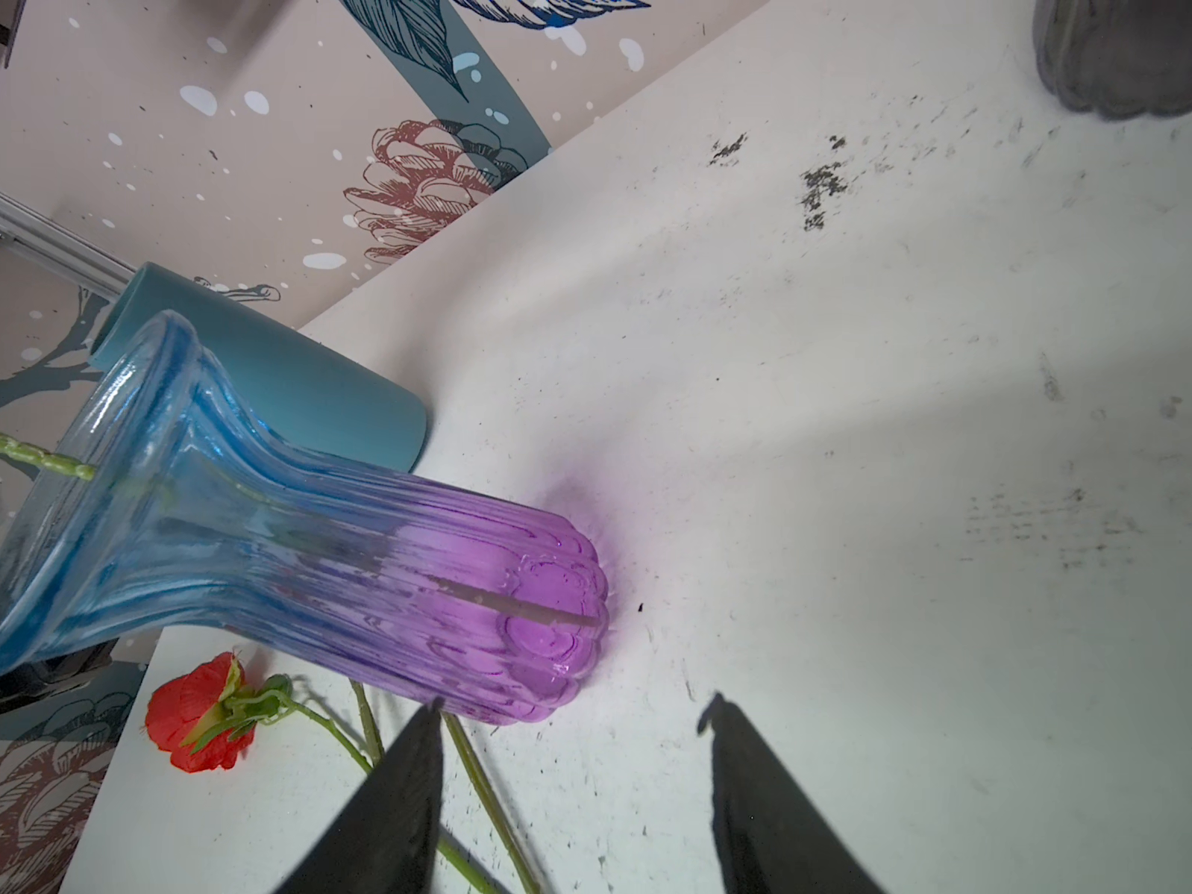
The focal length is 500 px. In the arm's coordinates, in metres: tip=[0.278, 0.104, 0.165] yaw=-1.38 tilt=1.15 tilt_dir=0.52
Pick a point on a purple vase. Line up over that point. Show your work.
Purple vase: pixel (368, 558)
Going straight down, the gripper lands at: (802, 757)
Gap right in the picture: about -0.097 m
Gap up in the picture: about 0.055 m
Picture right, in the arm's axes = (cos(yaw), sin(yaw)) = (cos(-1.38), sin(-1.38)) = (0.190, -0.982)
Picture up, in the arm's axes = (-sin(yaw), cos(yaw)) = (0.982, 0.190)
Move = gap right * picture right + gap up * picture up = -0.097 * (0.190, -0.982) + 0.055 * (0.982, 0.190) = (0.036, 0.106) m
New position = tip + move = (0.278, 0.104) + (0.036, 0.106) = (0.314, 0.210) m
Length of the move = sqrt(0.036^2 + 0.106^2) = 0.112 m
Lined up to begin with (within 0.02 m)? 0.112 >= 0.02, so no
